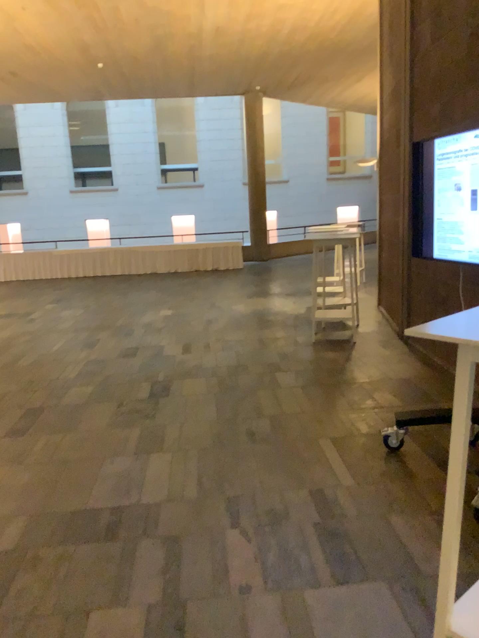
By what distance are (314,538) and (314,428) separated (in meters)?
1.24

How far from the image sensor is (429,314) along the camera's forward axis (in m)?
4.90

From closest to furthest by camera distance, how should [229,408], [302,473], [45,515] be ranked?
[45,515], [302,473], [229,408]

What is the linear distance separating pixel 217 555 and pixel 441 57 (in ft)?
13.1

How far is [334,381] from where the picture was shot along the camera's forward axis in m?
4.56

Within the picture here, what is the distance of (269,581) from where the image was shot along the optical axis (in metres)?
2.18

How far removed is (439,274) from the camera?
474 cm

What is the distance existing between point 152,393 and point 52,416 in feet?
2.69

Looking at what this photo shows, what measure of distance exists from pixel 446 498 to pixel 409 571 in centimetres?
96

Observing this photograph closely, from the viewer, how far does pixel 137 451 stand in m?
3.42

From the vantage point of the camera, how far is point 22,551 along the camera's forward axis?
96.4 inches

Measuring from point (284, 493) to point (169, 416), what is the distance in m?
1.39

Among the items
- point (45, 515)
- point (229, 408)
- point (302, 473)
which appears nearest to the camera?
point (45, 515)

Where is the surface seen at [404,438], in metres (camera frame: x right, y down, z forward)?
(1.04, 0.79, 3.30)

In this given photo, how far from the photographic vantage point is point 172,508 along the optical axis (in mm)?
2756

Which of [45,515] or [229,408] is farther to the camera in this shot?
[229,408]

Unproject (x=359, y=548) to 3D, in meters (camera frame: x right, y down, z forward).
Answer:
(0.54, 1.05, 2.34)

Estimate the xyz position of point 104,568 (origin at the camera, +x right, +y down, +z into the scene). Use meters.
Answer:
(-0.59, 1.12, 2.31)

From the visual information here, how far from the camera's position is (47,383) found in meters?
4.82

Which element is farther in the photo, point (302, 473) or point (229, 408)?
point (229, 408)

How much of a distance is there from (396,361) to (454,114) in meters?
2.21

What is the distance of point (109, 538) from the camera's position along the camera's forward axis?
2.53 m
